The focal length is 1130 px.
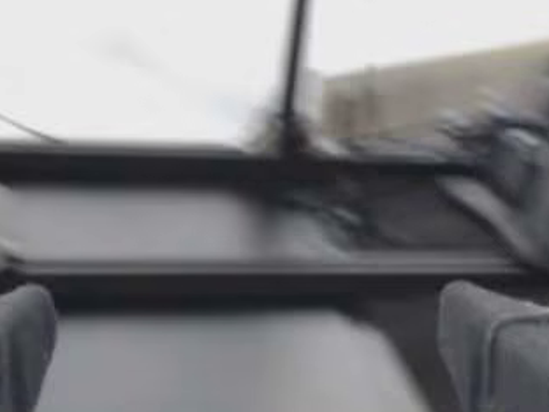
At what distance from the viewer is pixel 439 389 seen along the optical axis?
25.62 inches

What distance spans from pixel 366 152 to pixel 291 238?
142mm

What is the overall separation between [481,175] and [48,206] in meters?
0.349

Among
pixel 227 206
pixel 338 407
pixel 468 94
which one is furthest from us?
pixel 468 94

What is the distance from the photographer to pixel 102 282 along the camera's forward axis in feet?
2.246

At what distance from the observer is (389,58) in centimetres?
110.9

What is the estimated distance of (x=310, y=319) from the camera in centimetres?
69.9

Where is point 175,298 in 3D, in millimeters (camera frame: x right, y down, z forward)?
(-62, 58, 699)

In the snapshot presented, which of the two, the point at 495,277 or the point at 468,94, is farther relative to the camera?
the point at 468,94

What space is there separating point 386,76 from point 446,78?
0.288 ft

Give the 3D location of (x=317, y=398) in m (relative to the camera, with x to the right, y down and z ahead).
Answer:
(0.024, 0.109, 0.628)

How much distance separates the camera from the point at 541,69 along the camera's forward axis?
1.249m

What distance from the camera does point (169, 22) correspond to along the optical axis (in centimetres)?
105.0

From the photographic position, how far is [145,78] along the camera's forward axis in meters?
0.987

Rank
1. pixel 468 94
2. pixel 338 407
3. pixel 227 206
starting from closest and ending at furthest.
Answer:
pixel 338 407, pixel 227 206, pixel 468 94

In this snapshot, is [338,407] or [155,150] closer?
[338,407]

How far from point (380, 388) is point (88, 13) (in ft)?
1.861

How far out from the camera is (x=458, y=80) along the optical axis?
116.1cm

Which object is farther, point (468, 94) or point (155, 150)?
point (468, 94)

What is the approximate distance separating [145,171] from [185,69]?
20.1cm

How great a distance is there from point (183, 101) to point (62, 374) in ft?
1.289

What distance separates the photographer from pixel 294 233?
80.0cm

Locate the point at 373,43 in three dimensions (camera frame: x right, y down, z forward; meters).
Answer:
(0.100, -0.164, 1.140)
